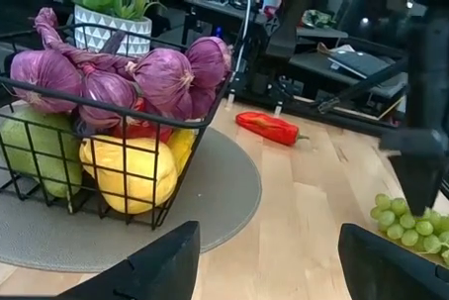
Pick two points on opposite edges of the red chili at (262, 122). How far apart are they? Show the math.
Real size ≈ 12.4 cm
Opposite edges: (240, 112), (297, 139)
Size in the image = √((297 - 240)² + (139 - 112)²) = 63 px
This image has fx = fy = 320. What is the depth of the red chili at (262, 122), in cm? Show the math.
Depth = focal length · real size / size in the image = 320 · 12.4 / 63 = 63.0 cm
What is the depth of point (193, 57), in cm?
32.4
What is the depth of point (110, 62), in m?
0.27
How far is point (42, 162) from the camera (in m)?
0.29
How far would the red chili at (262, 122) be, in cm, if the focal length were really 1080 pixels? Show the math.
Depth = focal length · real size / size in the image = 1080 · 12.4 / 63 = 212.6 cm
